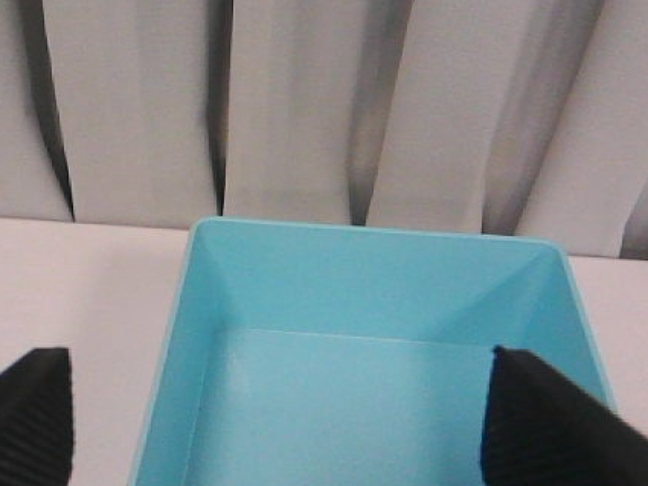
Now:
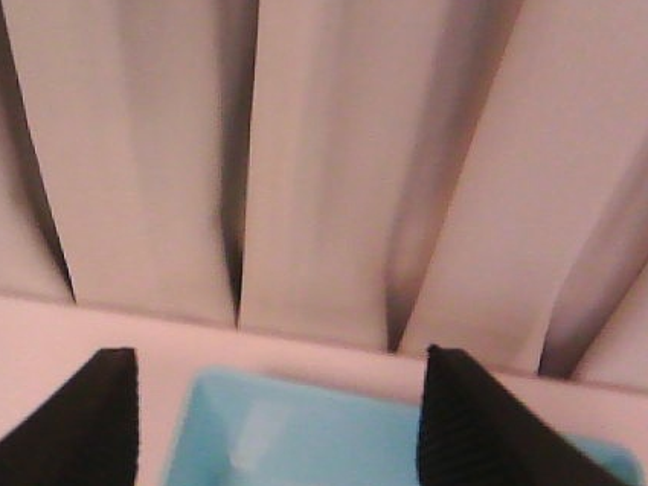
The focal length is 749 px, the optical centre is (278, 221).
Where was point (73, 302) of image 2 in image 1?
[72, 219]
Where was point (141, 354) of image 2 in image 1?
[138, 256]
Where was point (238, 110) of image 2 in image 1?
[219, 5]
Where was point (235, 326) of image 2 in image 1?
hidden
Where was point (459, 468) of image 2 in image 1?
on the gripper
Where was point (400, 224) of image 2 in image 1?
[356, 110]
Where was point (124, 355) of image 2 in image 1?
on the gripper
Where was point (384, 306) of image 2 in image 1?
[348, 198]
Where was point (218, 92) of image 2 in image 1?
out of view
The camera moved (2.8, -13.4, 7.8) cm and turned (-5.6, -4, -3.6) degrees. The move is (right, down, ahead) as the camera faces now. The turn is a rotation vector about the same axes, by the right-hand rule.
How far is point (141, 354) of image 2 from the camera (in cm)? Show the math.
Same point in image 1: (138, 256)
Lens distortion: small
With the camera's turn undone = (138, 256) rotated by (5.6, 4, 3.6) degrees = (192, 176)
Parallax in y = 176 - 354 = -178 px
Pixels from centre = 176 - 221 = -45 px
Depth = (focal length * move down - pixels from centre * move ahead) / parallax = (749 * (-13.4) - (-45) * 7.8) / (-178) = (-10036.6 - (-351)) / (-178) = -9685.6 / (-178) = 54.4 cm
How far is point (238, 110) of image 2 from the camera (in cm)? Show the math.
Same point in image 1: (219, 5)
Lens distortion: small
With the camera's turn undone = (219, 5) rotated by (5.6, 4, 3.6) degrees = (287, -78)
Parallax in y = -78 - 110 = -188 px
Pixels from centre = -78 - 221 = -299 px
Depth = (focal length * move down - pixels from centre * move ahead) / parallax = (749 * (-13.4) - (-299) * 7.8) / (-188) = (-10036.6 - (-2332.2)) / (-188) = -7704.4 / (-188) = 41.0 cm
